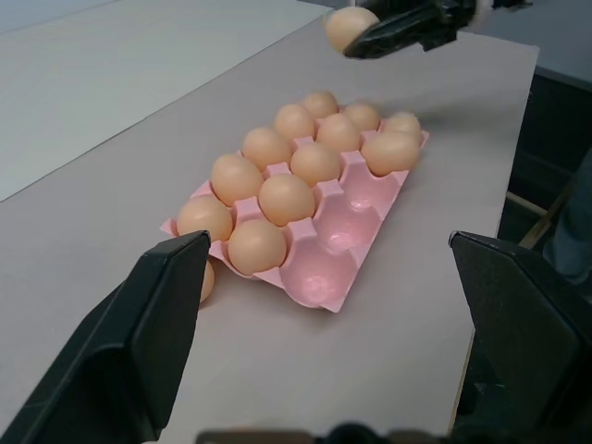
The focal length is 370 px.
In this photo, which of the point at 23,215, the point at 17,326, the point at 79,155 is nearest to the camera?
the point at 17,326

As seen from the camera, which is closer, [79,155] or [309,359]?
[309,359]

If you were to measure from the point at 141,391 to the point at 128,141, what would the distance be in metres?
0.363

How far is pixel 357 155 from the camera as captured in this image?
0.303m

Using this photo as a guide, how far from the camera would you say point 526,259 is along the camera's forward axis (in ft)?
0.250

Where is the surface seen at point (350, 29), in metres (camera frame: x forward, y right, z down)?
(0.344, 0.051, -0.185)

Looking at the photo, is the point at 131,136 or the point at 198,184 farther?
the point at 131,136

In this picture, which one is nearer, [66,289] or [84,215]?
[66,289]

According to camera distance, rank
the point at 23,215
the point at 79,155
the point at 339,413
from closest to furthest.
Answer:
the point at 339,413, the point at 23,215, the point at 79,155

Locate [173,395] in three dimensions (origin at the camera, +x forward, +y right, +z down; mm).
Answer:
(75, -25, 36)

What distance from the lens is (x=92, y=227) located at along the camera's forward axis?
289 millimetres

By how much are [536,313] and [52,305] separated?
0.268 metres

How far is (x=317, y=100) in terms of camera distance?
35.8 centimetres

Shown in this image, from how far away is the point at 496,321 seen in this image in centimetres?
8.2

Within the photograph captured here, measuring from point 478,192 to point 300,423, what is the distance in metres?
0.256

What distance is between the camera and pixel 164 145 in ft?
1.219

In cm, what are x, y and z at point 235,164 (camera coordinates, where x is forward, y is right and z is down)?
(27.5, -4.6, -4.5)

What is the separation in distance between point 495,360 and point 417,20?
0.317 metres

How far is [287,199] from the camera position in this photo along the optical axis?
252 mm

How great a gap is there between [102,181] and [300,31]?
46.3 centimetres

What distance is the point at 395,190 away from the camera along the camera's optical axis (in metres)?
0.285

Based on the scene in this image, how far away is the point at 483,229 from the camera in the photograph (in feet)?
0.984

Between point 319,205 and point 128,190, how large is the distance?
17.5 cm
